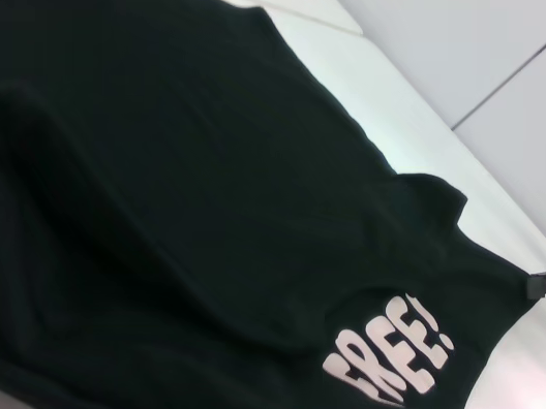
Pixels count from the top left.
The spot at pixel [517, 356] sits 53.1 cm from the camera.
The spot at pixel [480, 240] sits 67.0 cm from the camera.
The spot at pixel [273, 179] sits 43.5 cm from the camera.
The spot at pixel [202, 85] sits 45.1 cm from the camera.
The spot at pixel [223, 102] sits 45.5 cm from the camera.
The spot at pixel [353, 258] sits 43.8 cm from the camera.
